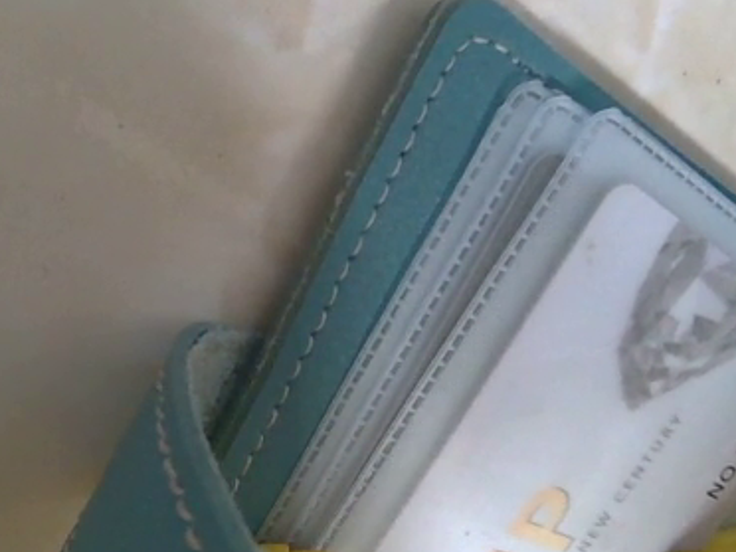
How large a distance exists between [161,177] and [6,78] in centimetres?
1.6

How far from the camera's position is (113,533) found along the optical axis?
0.197 ft

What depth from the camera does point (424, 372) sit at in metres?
0.089

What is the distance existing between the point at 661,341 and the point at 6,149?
81 mm

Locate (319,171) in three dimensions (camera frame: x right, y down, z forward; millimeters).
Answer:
(-5, -11, 83)

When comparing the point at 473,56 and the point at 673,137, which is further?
the point at 673,137

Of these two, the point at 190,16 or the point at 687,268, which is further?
the point at 687,268

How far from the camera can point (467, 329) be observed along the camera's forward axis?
90mm

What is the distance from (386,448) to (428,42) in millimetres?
45

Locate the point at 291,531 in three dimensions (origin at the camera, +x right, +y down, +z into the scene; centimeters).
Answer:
(-0.9, 2.9, 8.8)

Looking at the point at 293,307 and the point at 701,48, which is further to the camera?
the point at 701,48

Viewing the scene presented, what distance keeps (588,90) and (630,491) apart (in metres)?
0.056

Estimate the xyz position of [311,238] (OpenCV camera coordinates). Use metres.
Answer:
(-0.006, -0.004, 0.085)

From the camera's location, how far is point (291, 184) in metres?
0.082

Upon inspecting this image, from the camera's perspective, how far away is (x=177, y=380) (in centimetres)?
7.1

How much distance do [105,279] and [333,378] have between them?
0.087 feet

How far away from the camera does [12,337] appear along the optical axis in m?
0.071

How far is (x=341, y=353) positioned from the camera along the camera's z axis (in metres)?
0.084

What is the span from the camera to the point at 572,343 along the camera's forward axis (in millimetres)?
97

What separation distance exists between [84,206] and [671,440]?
8.5 cm

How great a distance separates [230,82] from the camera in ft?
0.245
